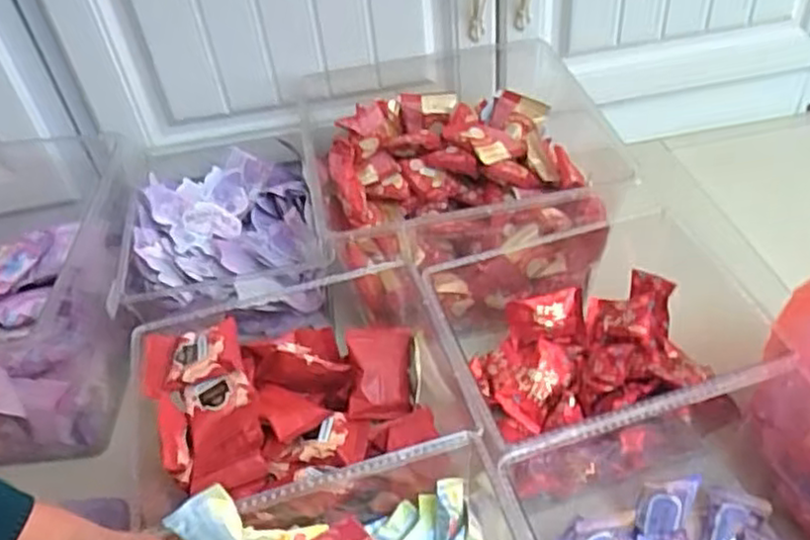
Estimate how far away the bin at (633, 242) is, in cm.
65.0
